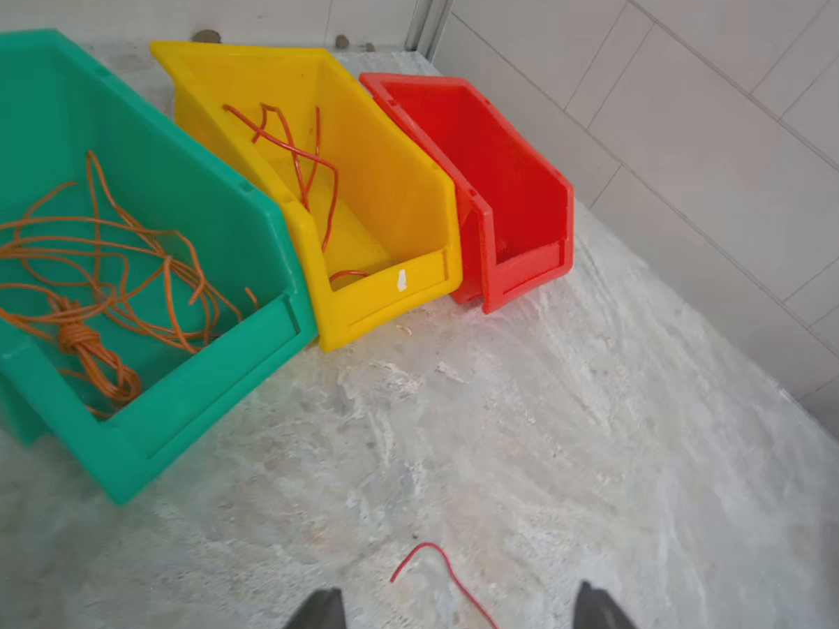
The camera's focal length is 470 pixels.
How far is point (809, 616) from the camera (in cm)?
33.1
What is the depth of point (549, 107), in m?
0.58
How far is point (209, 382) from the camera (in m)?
0.20
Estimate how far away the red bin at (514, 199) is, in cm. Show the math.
Real size ~ 18.3 cm
Opposite edges: (442, 77), (532, 289)
Apparent size = sqrt((532 - 442)**2 + (289 - 77)**2) = 230 px
Distance = focal length * real size / apparent size = 470 * 18.3 / 230 = 37.4 cm
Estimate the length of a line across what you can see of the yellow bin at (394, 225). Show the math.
Real size ~ 18.0 cm
Opposite edges: (247, 47), (414, 307)
Apparent size = sqrt((414 - 247)**2 + (307 - 47)**2) = 309 px
